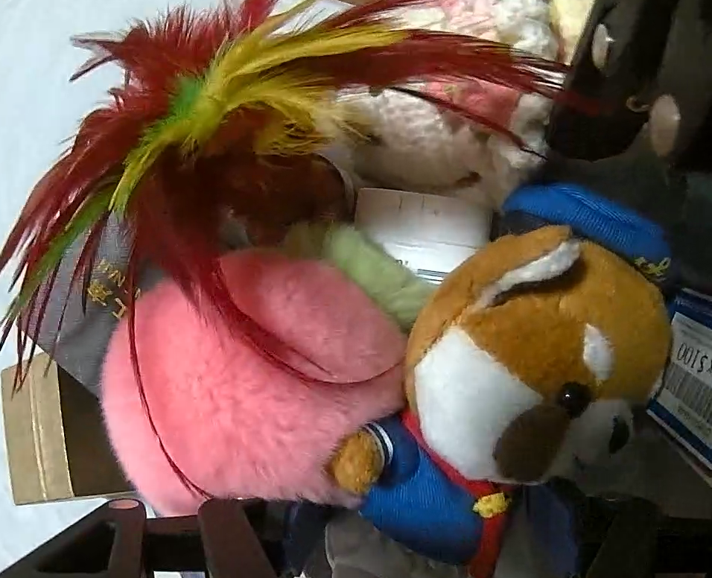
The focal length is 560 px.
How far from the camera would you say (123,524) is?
0.087 metres

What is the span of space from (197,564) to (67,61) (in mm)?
401

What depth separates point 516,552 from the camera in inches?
5.70

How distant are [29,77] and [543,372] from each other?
0.486 m

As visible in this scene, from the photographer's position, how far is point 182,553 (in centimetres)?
9.0

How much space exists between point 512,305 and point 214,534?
0.245ft

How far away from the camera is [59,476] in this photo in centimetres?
18.0

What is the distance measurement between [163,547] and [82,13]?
0.442 meters

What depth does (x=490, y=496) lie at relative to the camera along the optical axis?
125mm

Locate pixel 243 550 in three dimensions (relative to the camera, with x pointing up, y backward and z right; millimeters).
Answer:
(-41, -81, -19)

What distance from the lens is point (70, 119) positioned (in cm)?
32.5

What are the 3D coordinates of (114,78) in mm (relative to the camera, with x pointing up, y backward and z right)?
(132, -307, -154)

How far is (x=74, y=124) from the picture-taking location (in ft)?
1.049

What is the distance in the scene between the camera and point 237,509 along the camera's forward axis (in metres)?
0.096

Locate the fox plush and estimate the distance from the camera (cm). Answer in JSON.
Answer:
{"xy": [535, 356], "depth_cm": 11.1}
